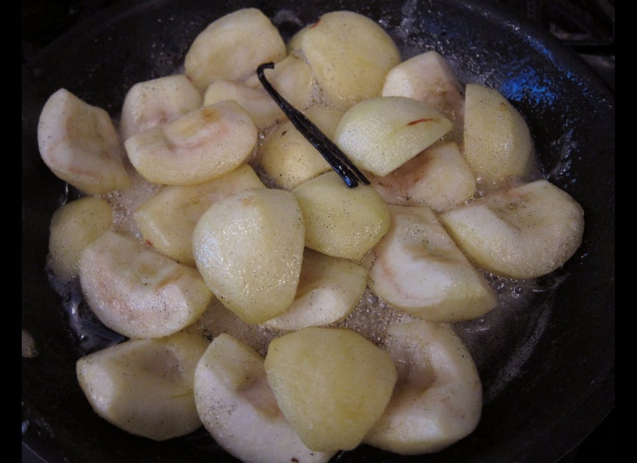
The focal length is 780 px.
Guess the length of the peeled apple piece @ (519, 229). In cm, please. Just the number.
6.5
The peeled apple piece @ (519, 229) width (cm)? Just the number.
4.4
